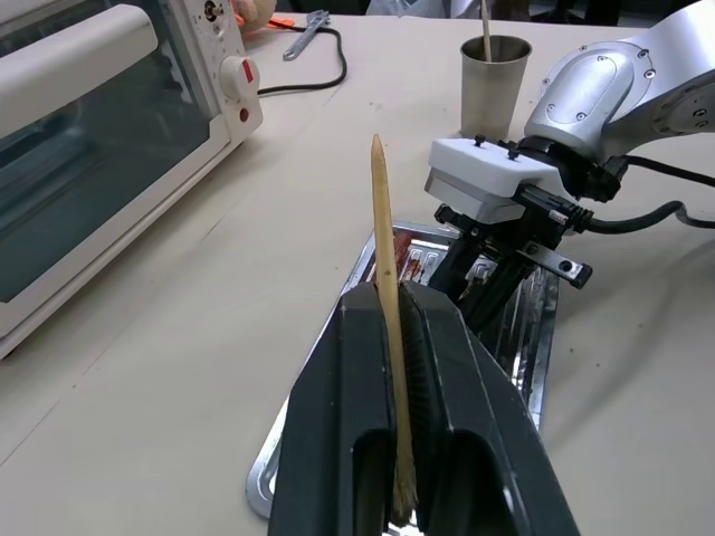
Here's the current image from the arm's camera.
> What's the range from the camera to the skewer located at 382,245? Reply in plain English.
I'd estimate 10.6 cm.
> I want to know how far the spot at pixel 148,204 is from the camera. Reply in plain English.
Roughly 36.5 cm.
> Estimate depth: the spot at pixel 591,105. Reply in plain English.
24.1 cm, roughly.
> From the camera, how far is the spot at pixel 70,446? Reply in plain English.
Estimated at 26.3 cm.
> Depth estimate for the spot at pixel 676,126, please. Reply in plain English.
24.5 cm, roughly.
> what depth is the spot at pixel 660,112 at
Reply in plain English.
23.5 cm from the camera.
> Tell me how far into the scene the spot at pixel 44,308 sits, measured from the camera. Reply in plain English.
About 30.8 cm.
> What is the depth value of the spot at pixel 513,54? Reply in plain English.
42.6 cm from the camera.
